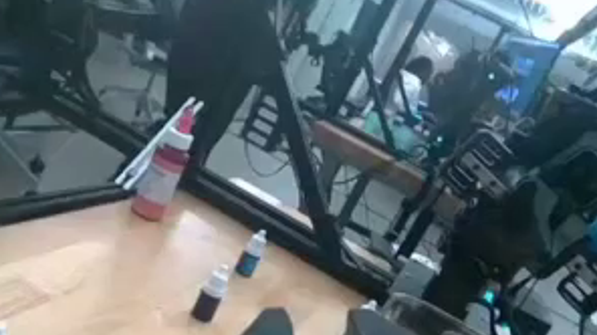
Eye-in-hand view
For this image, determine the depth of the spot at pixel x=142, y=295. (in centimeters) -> The camera is 51.4 centimeters from the spot at pixel x=142, y=295.
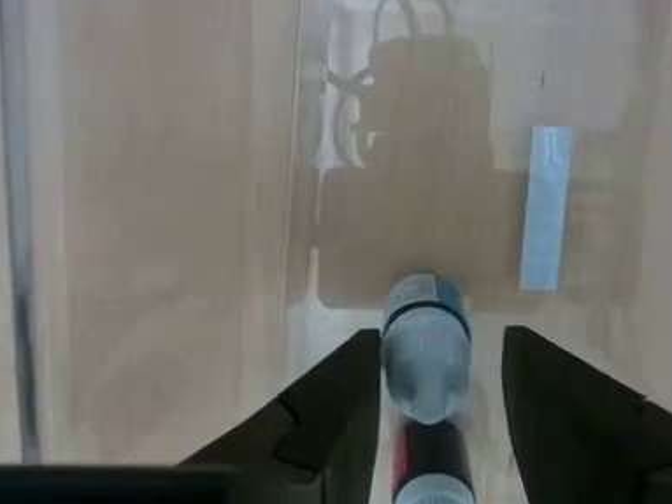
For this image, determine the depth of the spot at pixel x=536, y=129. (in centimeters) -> The camera is 13.0 centimeters from the spot at pixel x=536, y=129.
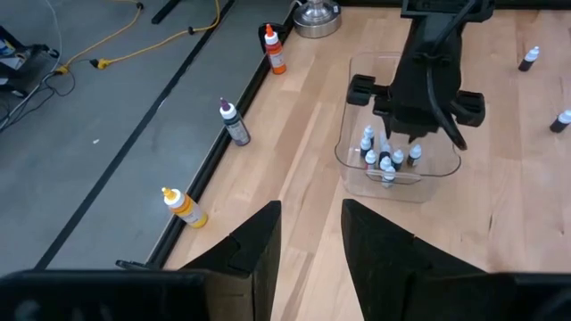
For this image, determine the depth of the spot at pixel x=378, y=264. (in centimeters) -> The camera is 7.4 centimeters from the spot at pixel x=378, y=264.
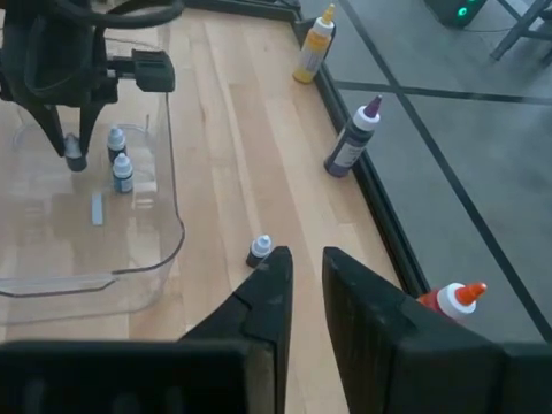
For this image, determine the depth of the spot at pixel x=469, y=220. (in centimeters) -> The camera is 180.2 centimeters from the spot at pixel x=469, y=220.
